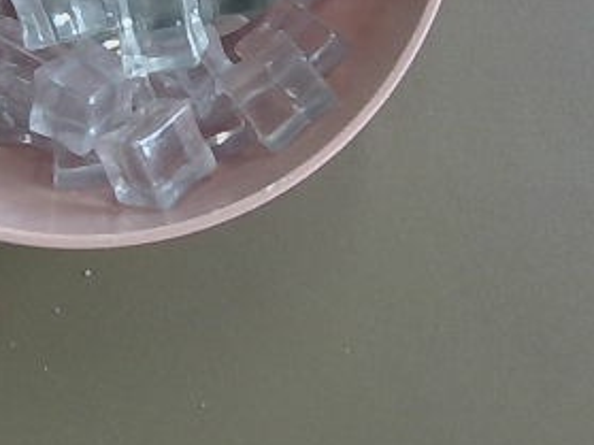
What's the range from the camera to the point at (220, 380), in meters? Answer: 0.355m
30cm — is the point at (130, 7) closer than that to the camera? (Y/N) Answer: Y
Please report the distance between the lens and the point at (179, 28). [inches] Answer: 10.2in
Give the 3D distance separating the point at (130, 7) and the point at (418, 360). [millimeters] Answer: 179mm
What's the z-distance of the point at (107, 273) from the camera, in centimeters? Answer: 34.3cm
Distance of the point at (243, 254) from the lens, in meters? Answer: 0.353m
